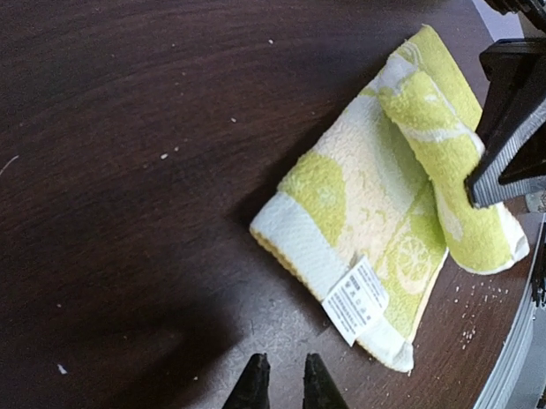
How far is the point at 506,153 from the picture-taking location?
0.10m

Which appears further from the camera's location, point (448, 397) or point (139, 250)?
point (448, 397)

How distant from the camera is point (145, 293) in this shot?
0.10 m

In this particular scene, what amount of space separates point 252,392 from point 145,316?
0.165ft

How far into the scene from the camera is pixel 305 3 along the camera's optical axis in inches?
6.12

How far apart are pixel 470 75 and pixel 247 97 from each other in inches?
12.51

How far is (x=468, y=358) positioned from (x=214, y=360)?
243mm

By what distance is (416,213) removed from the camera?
6.14 inches

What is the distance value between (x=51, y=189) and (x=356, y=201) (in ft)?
0.42

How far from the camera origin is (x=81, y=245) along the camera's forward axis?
8.8 centimetres

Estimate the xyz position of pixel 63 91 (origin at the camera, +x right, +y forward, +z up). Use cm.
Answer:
(-8.0, 8.8, 4.3)

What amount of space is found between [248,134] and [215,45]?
0.05 meters

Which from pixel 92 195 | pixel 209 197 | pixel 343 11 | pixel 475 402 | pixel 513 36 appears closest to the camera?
pixel 92 195

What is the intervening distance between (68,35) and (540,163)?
236mm

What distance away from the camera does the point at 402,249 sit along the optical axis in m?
0.15

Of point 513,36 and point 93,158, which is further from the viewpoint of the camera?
point 513,36

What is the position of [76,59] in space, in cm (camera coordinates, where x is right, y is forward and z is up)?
(-7.9, 9.1, 5.8)

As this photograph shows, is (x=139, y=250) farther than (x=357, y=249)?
No

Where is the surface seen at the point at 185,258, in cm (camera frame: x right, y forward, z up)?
(-3.2, 10.6, -2.0)

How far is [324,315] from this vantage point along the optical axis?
133 millimetres

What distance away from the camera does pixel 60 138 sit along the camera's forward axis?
0.286ft

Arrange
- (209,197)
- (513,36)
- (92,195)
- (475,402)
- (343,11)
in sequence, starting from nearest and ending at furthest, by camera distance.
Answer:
(92,195)
(209,197)
(343,11)
(475,402)
(513,36)

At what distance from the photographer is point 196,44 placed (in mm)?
118
